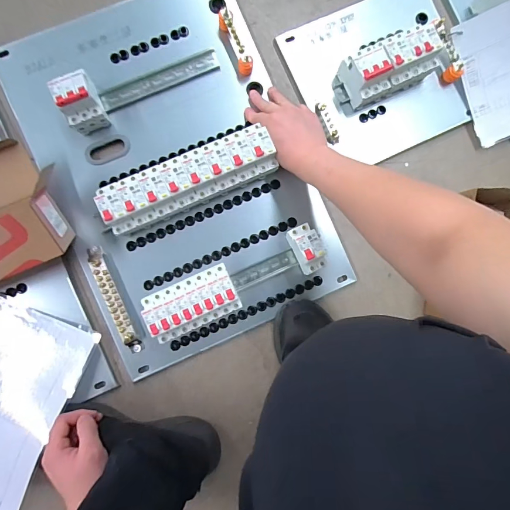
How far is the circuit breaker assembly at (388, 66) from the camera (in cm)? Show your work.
Endpoints: (332, 88), (445, 34)
Real size ≈ 21.4 cm
Size in pixels = √((445 − 332)² + (88 − 34)²) = 125 px
Focal length ≈ 340 px
Depth = focal length × real size ÷ size in pixels = 340 × 21.4 ÷ 125 = 58.2 cm
